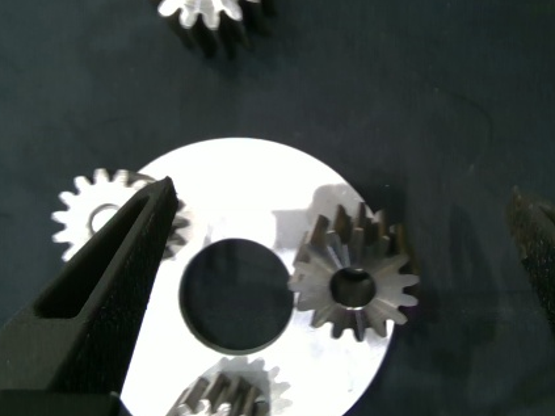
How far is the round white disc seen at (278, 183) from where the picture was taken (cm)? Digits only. 18.5
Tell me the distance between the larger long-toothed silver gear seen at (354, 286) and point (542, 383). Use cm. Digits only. 11.4
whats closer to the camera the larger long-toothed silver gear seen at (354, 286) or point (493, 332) larger long-toothed silver gear seen at (354, 286)
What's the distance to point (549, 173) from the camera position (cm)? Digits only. 18.3
